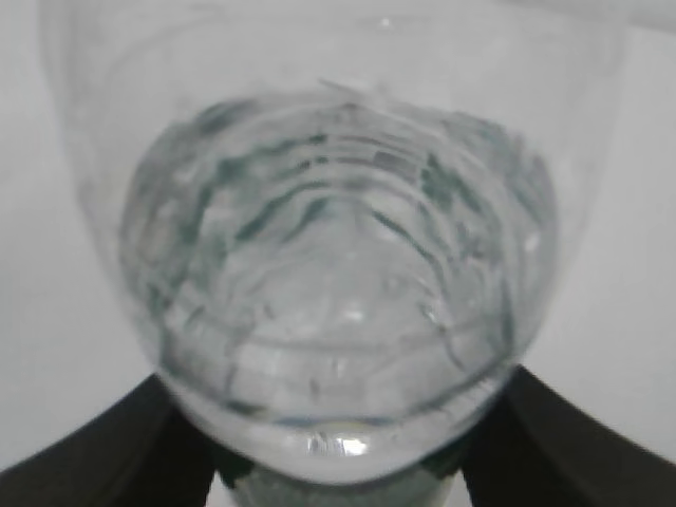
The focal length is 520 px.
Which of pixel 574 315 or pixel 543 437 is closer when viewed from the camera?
pixel 543 437

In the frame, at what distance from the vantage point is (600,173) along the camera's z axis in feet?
0.969

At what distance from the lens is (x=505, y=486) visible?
0.280ft

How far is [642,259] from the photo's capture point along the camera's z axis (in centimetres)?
24.8

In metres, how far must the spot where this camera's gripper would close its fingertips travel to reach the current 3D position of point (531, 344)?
0.126

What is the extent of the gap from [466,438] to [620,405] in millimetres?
125

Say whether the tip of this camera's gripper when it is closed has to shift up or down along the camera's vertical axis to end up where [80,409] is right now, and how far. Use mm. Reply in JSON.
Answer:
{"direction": "down", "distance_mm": 40}

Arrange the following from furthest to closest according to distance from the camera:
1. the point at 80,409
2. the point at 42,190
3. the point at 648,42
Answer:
1. the point at 648,42
2. the point at 42,190
3. the point at 80,409

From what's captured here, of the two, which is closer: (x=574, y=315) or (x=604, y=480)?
(x=604, y=480)

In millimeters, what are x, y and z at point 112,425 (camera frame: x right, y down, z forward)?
(-34, 28, 77)

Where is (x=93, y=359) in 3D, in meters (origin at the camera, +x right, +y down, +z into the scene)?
(-0.100, 0.051, 0.211)

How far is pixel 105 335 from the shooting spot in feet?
0.720

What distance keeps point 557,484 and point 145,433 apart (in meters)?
0.056

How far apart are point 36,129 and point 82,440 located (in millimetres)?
315

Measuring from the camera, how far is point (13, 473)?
6.4 centimetres

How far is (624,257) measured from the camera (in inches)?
9.82

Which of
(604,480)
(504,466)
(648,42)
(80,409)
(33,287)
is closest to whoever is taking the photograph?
(604,480)

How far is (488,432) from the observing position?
0.092 meters

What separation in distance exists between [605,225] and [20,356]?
27.5 centimetres

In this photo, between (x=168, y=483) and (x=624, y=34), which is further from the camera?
(x=624, y=34)

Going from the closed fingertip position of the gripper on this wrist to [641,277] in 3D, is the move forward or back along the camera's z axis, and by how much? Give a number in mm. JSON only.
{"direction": "forward", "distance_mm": 119}

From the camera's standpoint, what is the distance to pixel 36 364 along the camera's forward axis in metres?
0.210

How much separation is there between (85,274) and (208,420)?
0.172 meters

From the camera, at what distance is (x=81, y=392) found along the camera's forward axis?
20.1 centimetres

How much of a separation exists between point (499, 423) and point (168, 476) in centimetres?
5.3

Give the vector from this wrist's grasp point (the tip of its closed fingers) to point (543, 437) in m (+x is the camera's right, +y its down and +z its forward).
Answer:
(0.030, 0.003, -0.047)

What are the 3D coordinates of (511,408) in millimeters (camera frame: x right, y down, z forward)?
(27, 28, 83)
